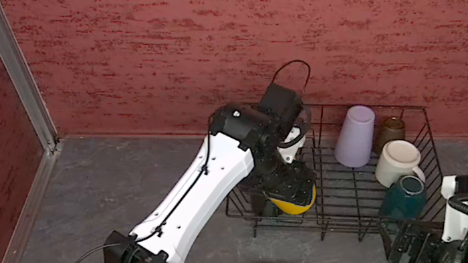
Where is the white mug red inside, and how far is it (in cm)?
(399, 158), 106.6 cm
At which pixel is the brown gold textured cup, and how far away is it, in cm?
(393, 128), 112.9 cm
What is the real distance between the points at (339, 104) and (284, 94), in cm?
49.1
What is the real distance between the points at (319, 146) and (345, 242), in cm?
28.4
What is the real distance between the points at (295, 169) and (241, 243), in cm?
30.6
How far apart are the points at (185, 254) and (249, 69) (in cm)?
62.3
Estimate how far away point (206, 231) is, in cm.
106.4
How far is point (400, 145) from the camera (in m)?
1.098
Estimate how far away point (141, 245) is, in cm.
56.6
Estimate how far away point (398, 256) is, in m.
0.670
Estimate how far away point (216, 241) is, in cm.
104.7
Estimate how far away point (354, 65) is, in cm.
110.0
